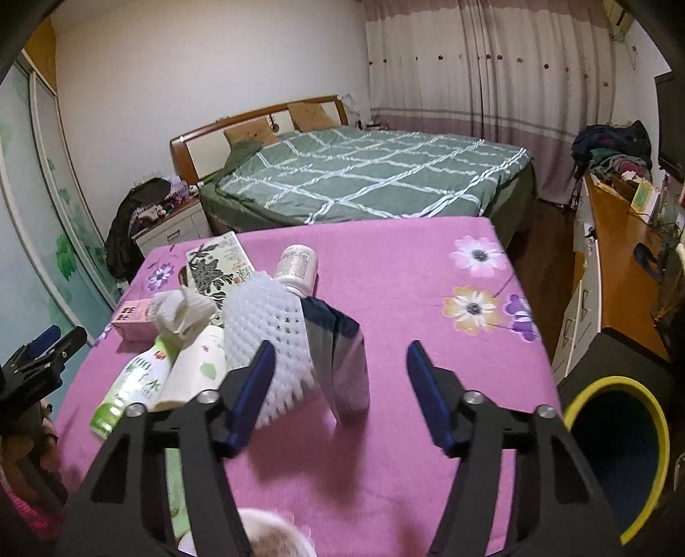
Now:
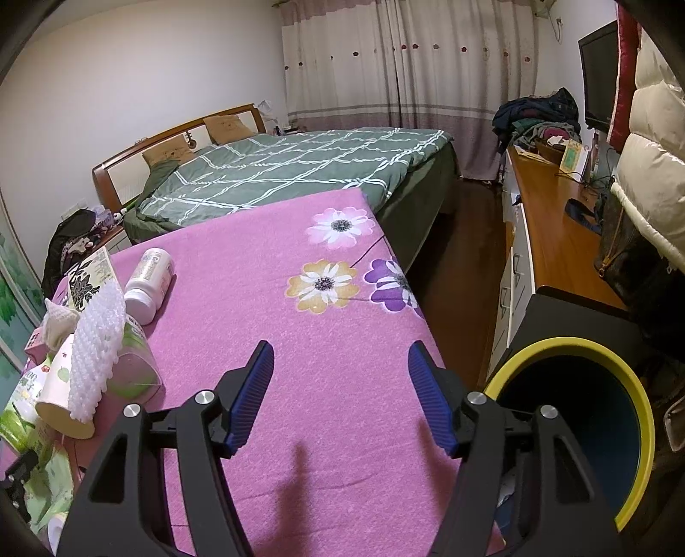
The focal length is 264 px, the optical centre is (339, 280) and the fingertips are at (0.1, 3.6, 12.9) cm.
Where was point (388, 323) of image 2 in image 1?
[525, 350]
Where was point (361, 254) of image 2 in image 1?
[499, 286]
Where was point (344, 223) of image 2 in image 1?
[482, 254]
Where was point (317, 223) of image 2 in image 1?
[458, 249]
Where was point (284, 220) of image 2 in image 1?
[425, 238]
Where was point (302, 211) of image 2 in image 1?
[440, 233]
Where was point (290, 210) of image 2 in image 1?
[428, 229]
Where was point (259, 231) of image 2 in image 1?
[403, 245]
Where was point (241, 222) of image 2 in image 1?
[381, 231]
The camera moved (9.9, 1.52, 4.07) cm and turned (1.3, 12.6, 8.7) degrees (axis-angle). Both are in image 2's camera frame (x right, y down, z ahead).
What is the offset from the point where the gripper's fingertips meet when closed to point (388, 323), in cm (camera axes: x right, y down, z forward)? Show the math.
Match in image 1: (525, 350)
Lens distortion: too large to triangulate
Depth by eye ≈ 18.9 cm
Right of the camera = (x − centre x) × depth / focal length = (388 − 339) × 18.9 / 264 = 3.5 cm
Down from the camera = (y − centre y) × depth / focal length = (323 − 280) × 18.9 / 264 = 3.1 cm
Offset = (right, down, depth) − fingertips = (3.5, 3.1, 18.9) − (0.1, 3.6, 12.9) = (3.4, -0.5, 6.0) cm
Between the fingers? no
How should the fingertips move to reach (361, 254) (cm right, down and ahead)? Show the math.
Match in image 1: (499, 286)
Lens distortion: too large to triangulate
Depth by eye ≈ 25.0 cm
Right of the camera = (x − centre x) × depth / focal length = (361 − 339) × 25.0 / 264 = 2.1 cm
Down from the camera = (y − centre y) × depth / focal length = (254 − 280) × 25.0 / 264 = -2.5 cm
Offset = (right, down, depth) − fingertips = (2.1, -2.5, 25.0) − (0.1, 3.6, 12.9) = (2.0, -6.1, 12.1) cm
Between the fingers? no
